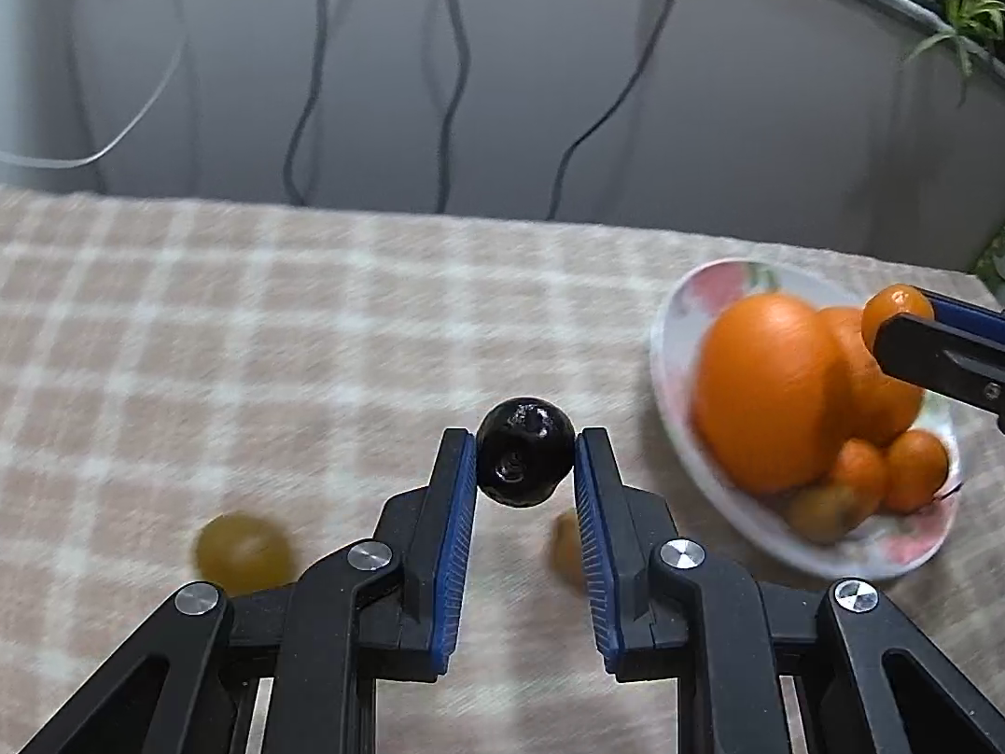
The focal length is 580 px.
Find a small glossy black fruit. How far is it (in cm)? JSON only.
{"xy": [525, 451], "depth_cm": 11.8}
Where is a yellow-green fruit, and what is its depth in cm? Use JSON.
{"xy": [241, 549], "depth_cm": 14.3}
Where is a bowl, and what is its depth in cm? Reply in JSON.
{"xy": [673, 332], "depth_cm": 24.3}
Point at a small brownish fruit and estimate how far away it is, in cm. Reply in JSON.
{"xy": [565, 547], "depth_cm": 17.8}
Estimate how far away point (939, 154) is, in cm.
56.5
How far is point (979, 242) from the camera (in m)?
0.708
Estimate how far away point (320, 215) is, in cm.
28.2
